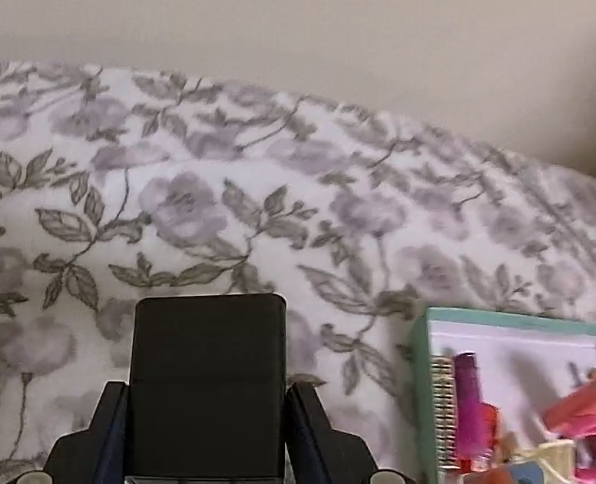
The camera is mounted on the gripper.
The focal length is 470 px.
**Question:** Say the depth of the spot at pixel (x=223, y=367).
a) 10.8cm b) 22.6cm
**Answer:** a) 10.8cm

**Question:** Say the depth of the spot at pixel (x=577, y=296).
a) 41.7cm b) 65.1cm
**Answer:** a) 41.7cm

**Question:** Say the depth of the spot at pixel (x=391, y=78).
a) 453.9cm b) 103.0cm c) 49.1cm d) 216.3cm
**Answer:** c) 49.1cm

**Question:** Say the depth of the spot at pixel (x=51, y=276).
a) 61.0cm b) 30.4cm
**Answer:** b) 30.4cm

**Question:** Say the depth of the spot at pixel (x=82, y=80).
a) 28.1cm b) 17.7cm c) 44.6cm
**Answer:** c) 44.6cm

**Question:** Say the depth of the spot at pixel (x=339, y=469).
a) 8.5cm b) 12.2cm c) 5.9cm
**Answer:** a) 8.5cm

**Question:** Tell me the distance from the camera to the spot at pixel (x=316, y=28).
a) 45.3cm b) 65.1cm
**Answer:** a) 45.3cm

